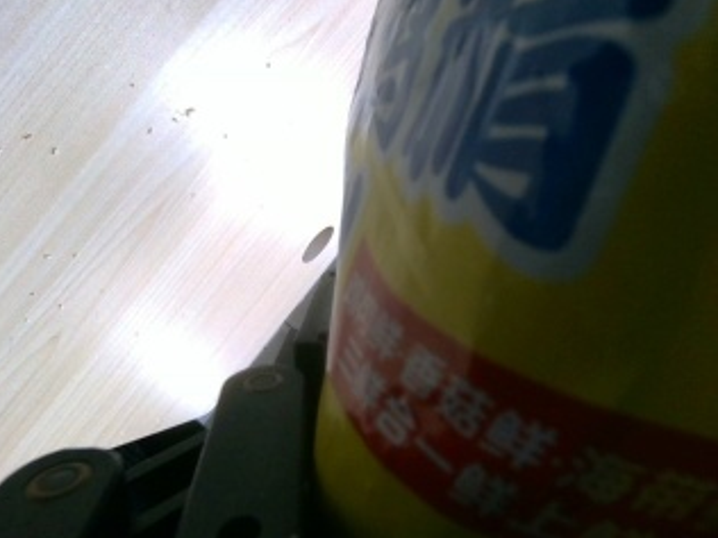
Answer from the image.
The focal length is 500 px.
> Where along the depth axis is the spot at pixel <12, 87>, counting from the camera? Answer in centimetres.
About 18.4 cm.
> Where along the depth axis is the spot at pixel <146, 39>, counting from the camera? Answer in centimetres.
About 21.5 cm.
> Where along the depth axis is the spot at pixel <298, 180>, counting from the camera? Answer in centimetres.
About 42.5 cm.
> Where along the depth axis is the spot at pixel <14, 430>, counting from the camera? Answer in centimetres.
About 32.9 cm.
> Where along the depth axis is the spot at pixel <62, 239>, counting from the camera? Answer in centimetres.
About 25.2 cm.
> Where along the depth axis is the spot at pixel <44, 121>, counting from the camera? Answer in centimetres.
About 20.3 cm.
